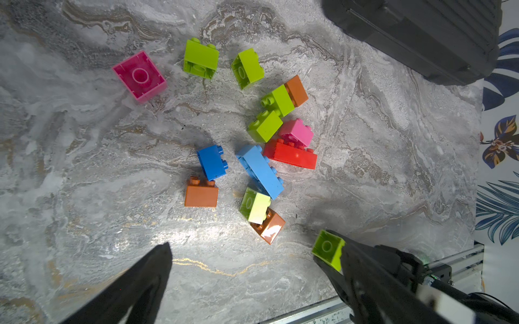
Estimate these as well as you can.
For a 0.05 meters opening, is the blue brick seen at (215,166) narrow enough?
yes
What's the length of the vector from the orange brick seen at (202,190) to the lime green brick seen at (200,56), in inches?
4.9 inches
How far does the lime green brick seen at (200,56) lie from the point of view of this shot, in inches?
7.1 inches
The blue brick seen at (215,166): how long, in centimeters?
3.1 centimeters
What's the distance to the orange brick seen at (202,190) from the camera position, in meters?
0.184 meters
